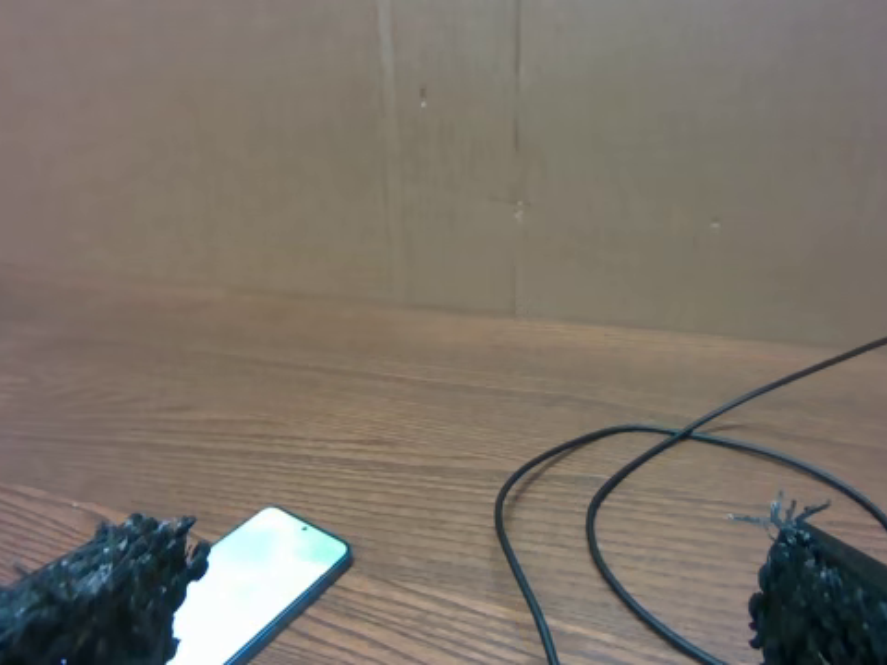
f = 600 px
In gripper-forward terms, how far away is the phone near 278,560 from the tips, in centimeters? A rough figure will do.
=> 18
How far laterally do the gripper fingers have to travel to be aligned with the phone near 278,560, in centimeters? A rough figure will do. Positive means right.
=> -12
